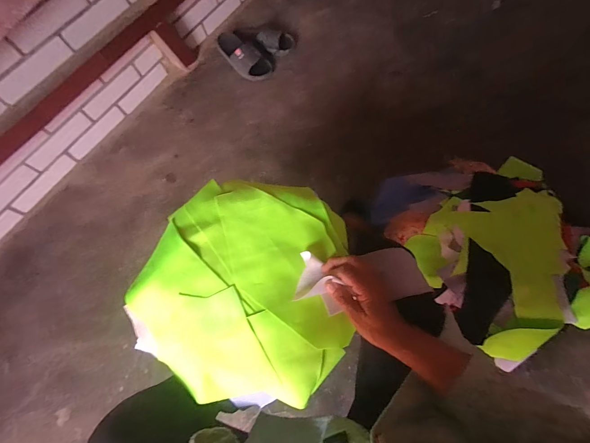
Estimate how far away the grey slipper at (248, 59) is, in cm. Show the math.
Opposite edges: (224, 32), (265, 78)
True size across the line of sight ≈ 24.3 cm
Size in the image = √((265 - 224)² + (78 - 32)²) = 62 px
Focal length ≈ 300 px
Depth = focal length × true size / size in the image = 300 × 24.3 / 62 = 117.6 cm
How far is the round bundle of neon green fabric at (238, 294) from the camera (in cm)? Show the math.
Opposite edges: (132, 323), (352, 325)
True size across the line of sight ≈ 33.4 cm
Size in the image = √((352 - 132)² + (325 - 323)²) = 220 px
Depth = focal length × true size / size in the image = 300 × 33.4 / 220 = 45.5 cm
